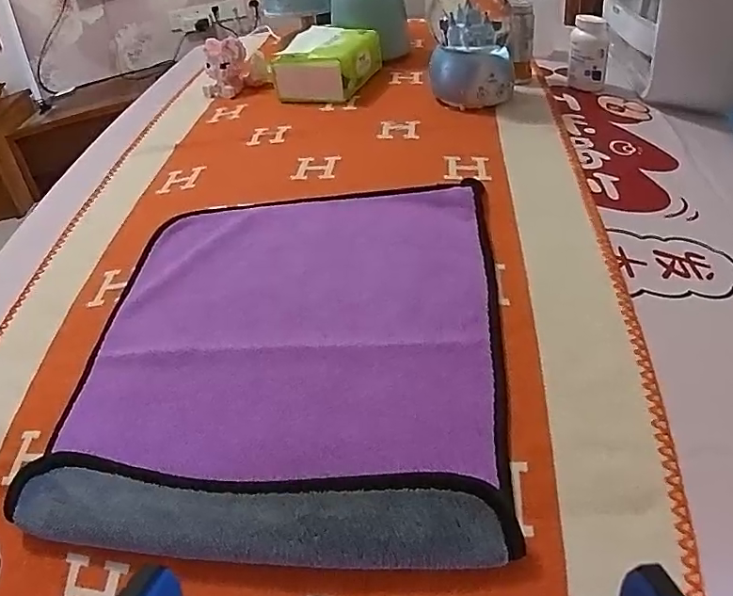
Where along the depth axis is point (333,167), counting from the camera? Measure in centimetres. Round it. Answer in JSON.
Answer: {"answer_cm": 57}
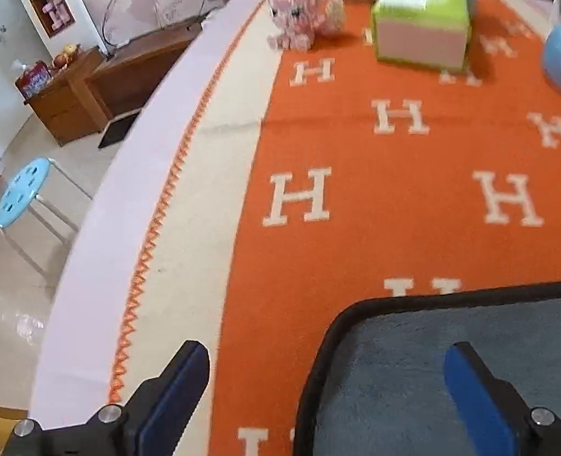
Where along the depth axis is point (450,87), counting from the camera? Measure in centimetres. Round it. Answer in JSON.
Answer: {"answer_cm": 27}
